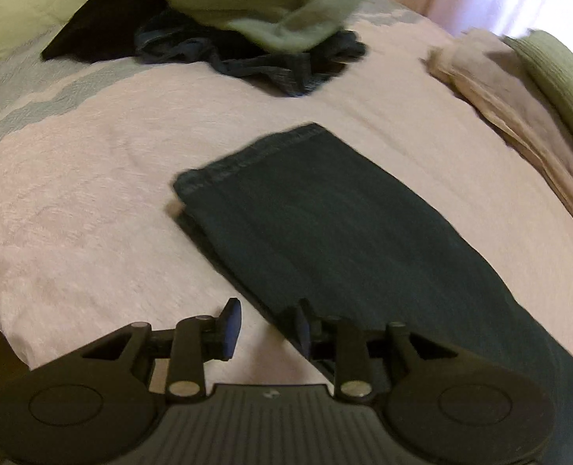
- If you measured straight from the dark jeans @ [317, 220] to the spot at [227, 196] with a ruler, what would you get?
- About 7.4 cm.
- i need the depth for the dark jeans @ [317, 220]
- About 22.9 cm.
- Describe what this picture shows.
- A black gripper is over a pale pinkish bedspread where a dark folded garment lies flat, with more dark and green fabric items near the top edge.
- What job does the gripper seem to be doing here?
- Probably folding clothes on a bed.
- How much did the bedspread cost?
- The photo doesn't show what it cost, so I can't tell.
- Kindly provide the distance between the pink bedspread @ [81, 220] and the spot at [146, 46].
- About 29.2 cm.
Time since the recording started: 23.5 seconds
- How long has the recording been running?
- It has been running for 23.5 seconds.
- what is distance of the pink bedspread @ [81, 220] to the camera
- About 19.9 cm.
